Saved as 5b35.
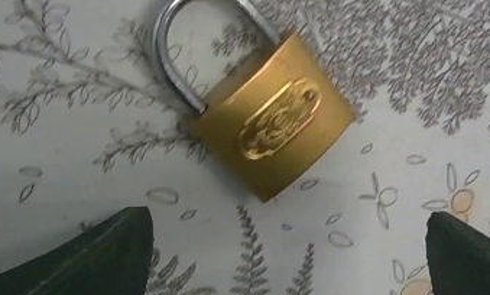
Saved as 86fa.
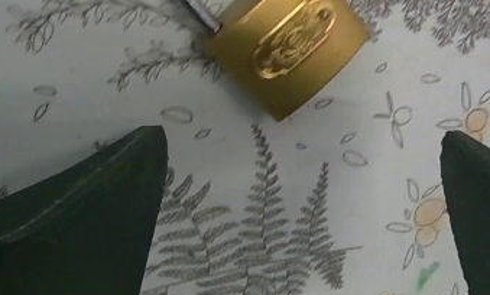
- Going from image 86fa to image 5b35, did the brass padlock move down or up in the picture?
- down
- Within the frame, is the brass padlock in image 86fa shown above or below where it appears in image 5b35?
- above
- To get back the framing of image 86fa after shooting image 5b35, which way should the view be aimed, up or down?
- down
